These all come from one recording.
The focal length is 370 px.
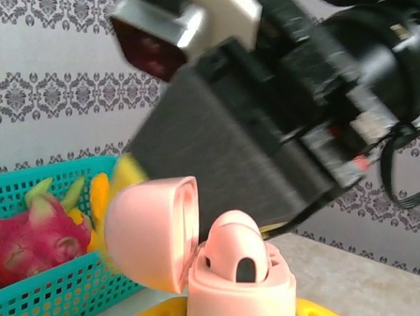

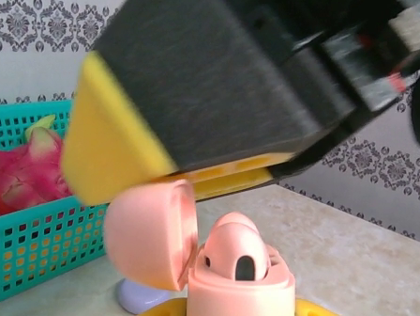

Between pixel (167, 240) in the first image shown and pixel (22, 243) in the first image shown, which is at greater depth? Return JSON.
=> {"value": "pixel (22, 243) in the first image shown"}
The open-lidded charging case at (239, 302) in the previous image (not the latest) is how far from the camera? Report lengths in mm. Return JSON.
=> {"value_mm": 57}
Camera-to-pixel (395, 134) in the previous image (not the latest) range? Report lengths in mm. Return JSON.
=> {"value_mm": 152}
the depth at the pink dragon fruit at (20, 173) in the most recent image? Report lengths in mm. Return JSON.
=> {"value_mm": 379}
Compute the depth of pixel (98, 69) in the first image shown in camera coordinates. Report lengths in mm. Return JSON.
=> {"value_mm": 674}
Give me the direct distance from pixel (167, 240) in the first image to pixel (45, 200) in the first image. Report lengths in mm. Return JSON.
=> {"value_mm": 405}
